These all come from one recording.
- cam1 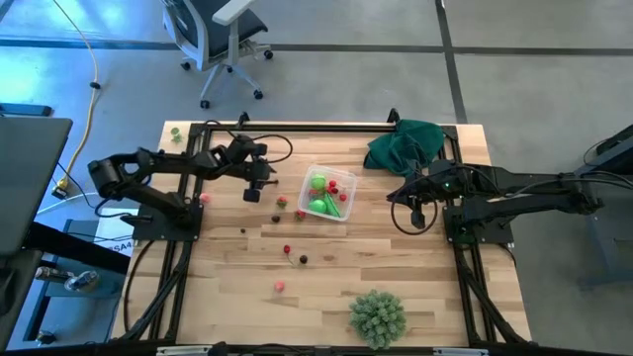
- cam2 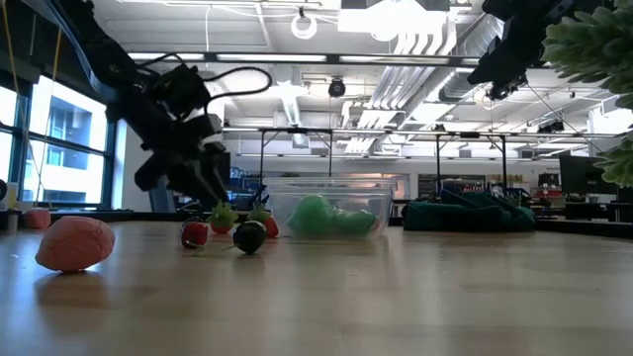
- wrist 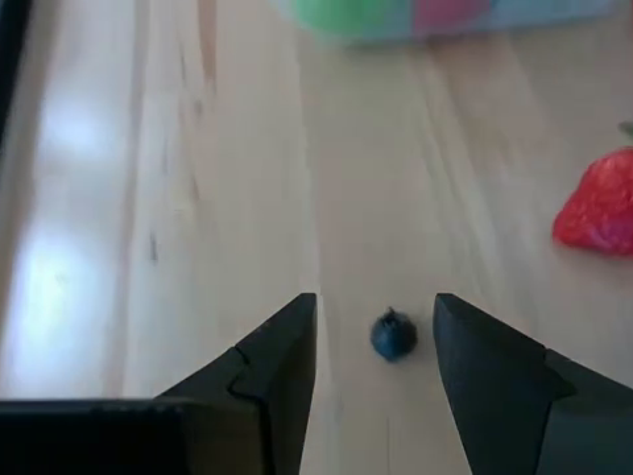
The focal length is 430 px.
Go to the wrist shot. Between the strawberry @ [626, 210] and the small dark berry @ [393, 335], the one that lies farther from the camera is the small dark berry.
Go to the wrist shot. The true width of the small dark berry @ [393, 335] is 1.5 cm.
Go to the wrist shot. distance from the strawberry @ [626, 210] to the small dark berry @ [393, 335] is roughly 7.6 cm
